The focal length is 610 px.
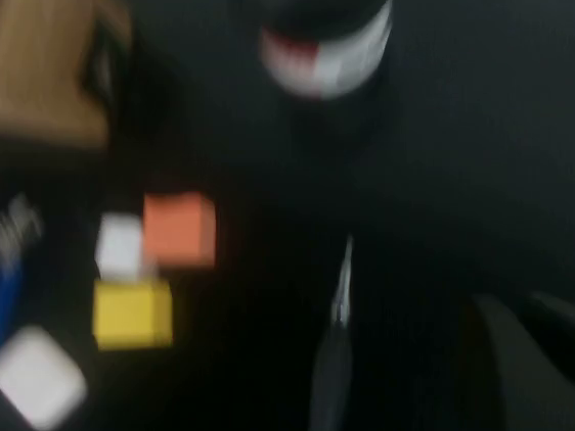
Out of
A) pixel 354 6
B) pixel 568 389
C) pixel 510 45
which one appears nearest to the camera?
pixel 568 389

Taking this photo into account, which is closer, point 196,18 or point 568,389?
point 568,389

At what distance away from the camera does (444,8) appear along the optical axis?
0.414m

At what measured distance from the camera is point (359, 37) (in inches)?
13.39

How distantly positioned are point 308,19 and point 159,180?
0.144 meters

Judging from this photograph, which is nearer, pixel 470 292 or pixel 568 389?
pixel 568 389

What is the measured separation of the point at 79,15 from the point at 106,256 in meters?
0.142

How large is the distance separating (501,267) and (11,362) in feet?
0.983

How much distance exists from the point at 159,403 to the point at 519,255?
0.755ft

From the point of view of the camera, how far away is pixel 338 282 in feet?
1.226

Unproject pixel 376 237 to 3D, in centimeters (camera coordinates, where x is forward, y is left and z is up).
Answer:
(37.8, -5.4, -1.3)

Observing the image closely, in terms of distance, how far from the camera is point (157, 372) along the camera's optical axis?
0.367 metres

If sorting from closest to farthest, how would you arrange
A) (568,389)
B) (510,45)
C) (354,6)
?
(568,389) → (354,6) → (510,45)

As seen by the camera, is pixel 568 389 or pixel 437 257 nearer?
pixel 568 389

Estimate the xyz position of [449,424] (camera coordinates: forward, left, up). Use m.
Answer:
(0.349, -0.091, -0.117)

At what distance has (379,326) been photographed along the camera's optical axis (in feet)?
1.195

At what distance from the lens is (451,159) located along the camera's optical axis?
0.387 meters

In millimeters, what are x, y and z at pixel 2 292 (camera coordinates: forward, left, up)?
(385, 179, -49)

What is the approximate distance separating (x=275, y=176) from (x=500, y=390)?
1.035ft

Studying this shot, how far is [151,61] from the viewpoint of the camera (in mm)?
419

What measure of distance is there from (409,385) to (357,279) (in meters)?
0.067

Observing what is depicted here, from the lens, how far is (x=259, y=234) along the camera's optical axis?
0.384m

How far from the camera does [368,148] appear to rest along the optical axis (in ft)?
1.286
